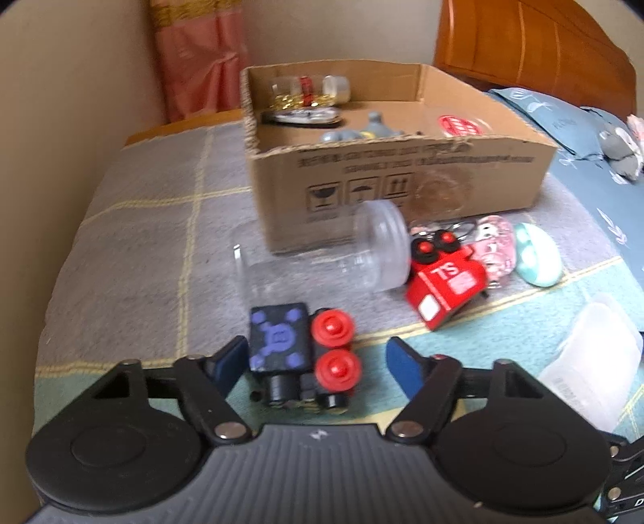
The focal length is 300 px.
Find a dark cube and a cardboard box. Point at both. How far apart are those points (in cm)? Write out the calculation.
Dark cube: at (280, 331), depth ≈ 13.3 cm
Cardboard box: at (305, 182), depth ≈ 15.9 cm
Offset in the image plane ≈ 7.6 cm
Depth offset = 15.9 - 13.3 = 2.6 cm
Distance = √(offset in the image plane² + depth offset²) = √(7.6² + 2.6²) = 8.0 cm
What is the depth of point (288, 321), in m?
0.136
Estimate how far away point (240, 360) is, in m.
0.122
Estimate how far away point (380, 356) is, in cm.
15.7
